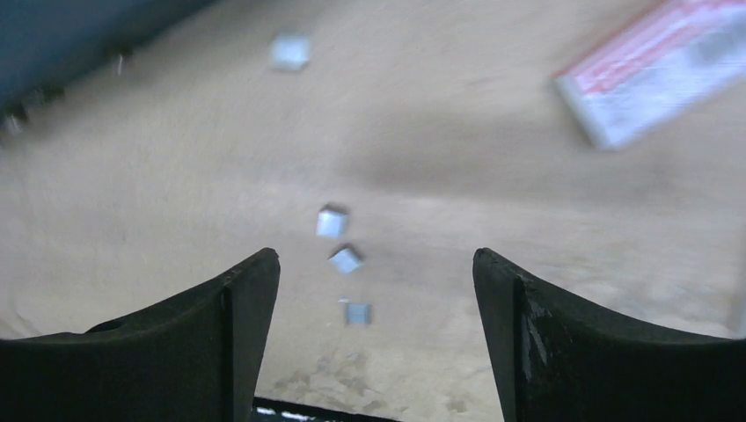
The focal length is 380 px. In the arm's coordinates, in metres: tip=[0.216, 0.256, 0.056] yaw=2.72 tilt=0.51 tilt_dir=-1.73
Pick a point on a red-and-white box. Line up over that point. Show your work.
Red-and-white box: at (672, 59)
Going straight down, the gripper lands at: (391, 207)
Offset right in the image ≈ 0.107 m
Offset up in the image ≈ 0.072 m
Image right, in the arm's axes = (cos(yaw), sin(yaw)) = (cos(2.72), sin(2.72)) = (-0.912, 0.409)
Image up, in the arm's axes = (-sin(yaw), cos(yaw)) = (-0.409, -0.912)
Move = offset right * image right + offset up * image up = 0.107 * (-0.912, 0.409) + 0.072 * (-0.409, -0.912) = (-0.127, -0.022) m
Target = tip + move = (0.216, 0.256) + (-0.127, -0.022) = (0.089, 0.234) m
Distance to move = sqrt((-0.127)^2 + (-0.022)^2) = 0.129 m
Lined up before the move (within 0.02 m)? 0.129 >= 0.02, so no
